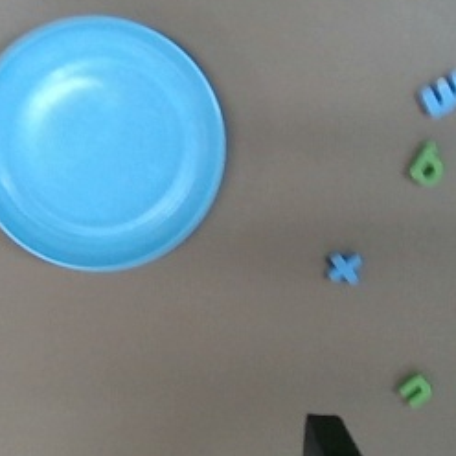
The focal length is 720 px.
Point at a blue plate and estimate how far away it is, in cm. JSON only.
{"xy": [98, 133], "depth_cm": 57.7}
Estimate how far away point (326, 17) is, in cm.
57.2
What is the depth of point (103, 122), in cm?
57.5
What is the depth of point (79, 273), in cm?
60.3
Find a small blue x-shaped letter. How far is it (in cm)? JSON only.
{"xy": [342, 262], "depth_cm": 60.5}
